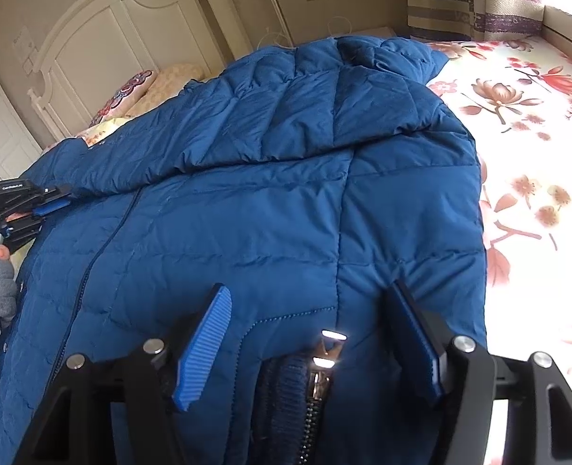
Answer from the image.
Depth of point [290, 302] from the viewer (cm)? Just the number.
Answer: 12.2
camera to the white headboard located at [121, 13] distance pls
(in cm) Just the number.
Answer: 83.2
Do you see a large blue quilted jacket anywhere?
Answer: yes
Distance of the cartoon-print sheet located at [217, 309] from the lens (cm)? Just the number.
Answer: cartoon-print sheet not visible
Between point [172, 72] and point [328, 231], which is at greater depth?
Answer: point [172, 72]
